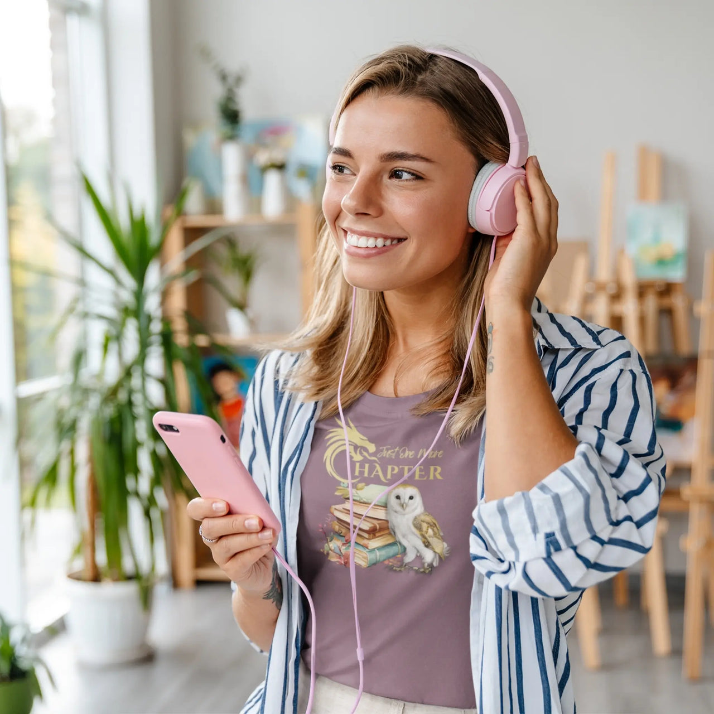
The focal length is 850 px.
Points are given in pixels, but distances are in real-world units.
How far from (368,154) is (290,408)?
41 centimetres

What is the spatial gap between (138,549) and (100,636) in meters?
0.88

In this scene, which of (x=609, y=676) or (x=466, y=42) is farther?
(x=466, y=42)

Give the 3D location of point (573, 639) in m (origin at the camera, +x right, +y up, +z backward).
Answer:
(0.92, -1.20, -3.62)

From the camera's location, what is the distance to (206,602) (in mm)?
3967

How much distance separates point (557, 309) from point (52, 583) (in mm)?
2582

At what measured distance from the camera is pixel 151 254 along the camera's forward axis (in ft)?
10.7

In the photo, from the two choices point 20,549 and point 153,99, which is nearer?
point 20,549

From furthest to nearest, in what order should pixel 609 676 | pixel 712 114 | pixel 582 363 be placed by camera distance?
pixel 712 114
pixel 609 676
pixel 582 363

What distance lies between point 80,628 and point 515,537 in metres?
2.78

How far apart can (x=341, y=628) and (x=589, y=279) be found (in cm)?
311

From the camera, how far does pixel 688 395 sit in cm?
373

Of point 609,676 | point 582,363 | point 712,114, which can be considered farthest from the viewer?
point 712,114

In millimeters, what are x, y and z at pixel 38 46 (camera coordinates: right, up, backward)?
(-1387, 1353, -3721)

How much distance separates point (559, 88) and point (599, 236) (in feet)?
2.71

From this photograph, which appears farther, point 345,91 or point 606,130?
point 606,130

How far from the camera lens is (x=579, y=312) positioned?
12.0ft

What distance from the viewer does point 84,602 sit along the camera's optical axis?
3.26m

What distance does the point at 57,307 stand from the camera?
12.5 feet

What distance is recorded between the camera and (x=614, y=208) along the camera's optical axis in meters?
4.20

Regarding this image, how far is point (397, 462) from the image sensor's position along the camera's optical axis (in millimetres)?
1169

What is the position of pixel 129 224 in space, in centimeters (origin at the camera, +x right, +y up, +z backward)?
(-92, 54, -346)

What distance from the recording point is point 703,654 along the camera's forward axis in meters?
3.41
